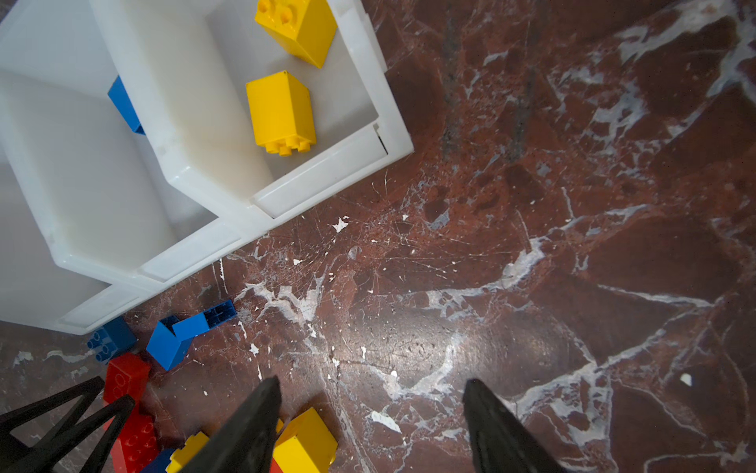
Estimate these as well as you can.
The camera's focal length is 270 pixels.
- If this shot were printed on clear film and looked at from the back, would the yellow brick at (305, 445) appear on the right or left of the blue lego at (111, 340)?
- left
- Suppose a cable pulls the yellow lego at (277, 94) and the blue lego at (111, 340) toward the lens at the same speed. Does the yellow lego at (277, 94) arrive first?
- yes
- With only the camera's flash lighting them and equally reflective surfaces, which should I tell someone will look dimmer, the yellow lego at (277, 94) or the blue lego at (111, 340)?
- the blue lego
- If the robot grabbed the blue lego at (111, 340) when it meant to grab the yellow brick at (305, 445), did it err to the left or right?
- left
